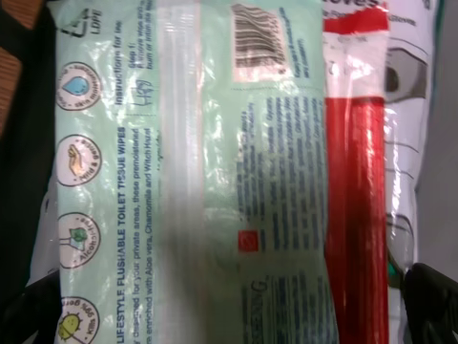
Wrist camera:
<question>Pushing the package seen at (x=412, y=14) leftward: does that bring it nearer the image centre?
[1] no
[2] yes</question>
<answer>2</answer>
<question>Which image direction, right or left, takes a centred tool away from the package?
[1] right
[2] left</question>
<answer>2</answer>
